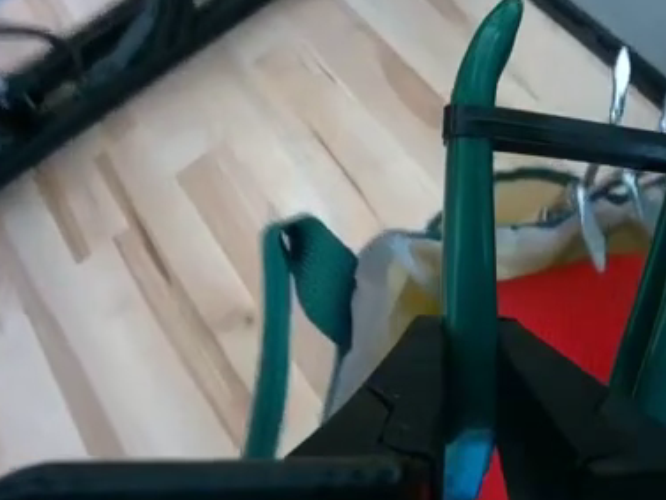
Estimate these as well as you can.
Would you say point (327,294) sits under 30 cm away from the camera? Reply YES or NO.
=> YES.
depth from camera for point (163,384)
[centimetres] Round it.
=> 37 cm.
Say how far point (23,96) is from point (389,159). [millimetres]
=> 276 mm.
